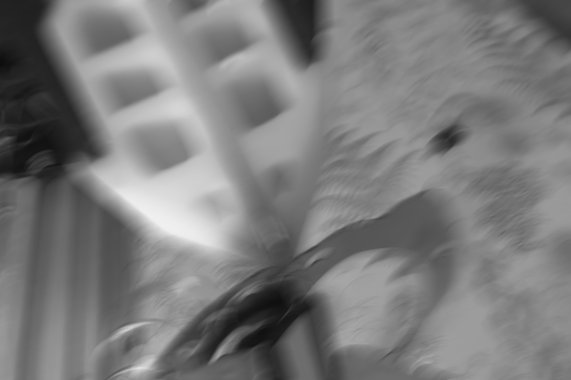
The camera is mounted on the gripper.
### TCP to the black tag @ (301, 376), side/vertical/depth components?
right 0.1 centimeters, then down 0.9 centimeters, then forward 0.7 centimeters

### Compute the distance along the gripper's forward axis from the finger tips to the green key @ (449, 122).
~28.7 centimeters

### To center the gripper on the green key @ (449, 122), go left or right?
right

